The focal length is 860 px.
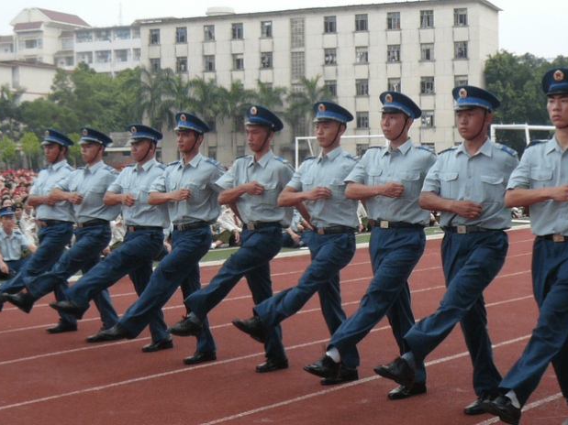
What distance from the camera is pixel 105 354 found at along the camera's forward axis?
789 centimetres

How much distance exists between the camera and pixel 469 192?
5.55m

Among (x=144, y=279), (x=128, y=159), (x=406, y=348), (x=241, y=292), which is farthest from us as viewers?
(x=128, y=159)

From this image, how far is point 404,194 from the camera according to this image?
608cm

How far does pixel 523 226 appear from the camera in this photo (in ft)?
78.5

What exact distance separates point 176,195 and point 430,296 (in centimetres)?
514

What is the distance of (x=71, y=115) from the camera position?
69.6m

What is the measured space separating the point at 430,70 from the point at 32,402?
50952mm

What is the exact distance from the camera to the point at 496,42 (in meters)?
57.4

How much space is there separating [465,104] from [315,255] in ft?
5.78

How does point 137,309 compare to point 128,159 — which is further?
point 128,159

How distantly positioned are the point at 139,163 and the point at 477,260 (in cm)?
401

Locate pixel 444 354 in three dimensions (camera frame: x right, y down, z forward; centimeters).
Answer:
(138, 122, 739)

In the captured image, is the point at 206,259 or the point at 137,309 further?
the point at 206,259

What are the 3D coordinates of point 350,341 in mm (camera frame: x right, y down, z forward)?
(452, 870, 5823)

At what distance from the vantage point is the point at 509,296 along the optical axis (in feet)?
36.3

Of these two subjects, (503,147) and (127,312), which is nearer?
(503,147)

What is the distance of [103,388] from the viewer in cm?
657

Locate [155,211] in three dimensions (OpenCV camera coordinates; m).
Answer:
(-1.20, -0.01, 8.06)

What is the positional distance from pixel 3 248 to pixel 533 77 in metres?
48.5

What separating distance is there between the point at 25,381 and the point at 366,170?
3187 mm

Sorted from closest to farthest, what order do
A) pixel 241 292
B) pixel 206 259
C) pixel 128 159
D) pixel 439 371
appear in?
pixel 439 371
pixel 241 292
pixel 206 259
pixel 128 159

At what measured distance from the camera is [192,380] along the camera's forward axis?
676 centimetres
